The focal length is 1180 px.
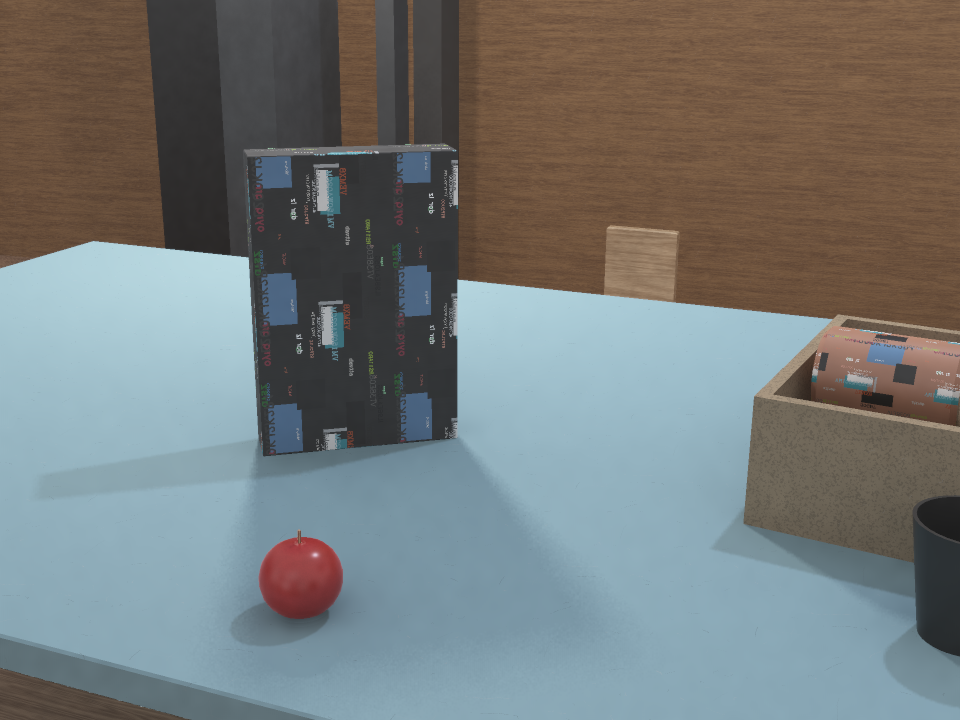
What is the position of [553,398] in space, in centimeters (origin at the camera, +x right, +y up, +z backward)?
(8.4, -4.4, -135.0)

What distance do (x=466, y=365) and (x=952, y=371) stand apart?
0.616 m

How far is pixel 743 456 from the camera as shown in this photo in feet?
3.905

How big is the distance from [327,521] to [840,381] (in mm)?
475

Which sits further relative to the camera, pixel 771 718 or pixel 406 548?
pixel 406 548

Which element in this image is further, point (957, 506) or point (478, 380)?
point (478, 380)

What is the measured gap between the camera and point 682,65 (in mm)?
3828

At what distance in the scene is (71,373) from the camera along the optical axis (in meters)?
1.423

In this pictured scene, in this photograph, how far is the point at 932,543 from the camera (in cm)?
82.3

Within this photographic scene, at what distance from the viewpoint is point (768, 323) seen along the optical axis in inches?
65.05

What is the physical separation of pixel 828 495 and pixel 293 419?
0.517 m

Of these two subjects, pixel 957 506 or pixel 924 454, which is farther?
pixel 924 454

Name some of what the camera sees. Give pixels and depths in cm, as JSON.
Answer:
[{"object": "box", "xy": [353, 294], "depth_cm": 115.4}]

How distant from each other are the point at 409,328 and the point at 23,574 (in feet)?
1.408

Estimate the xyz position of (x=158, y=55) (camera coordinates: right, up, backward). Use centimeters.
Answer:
(-81.1, 76.8, -297.2)

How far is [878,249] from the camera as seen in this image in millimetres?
3820

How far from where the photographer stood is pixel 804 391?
1.115 metres

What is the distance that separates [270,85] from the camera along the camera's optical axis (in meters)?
2.212
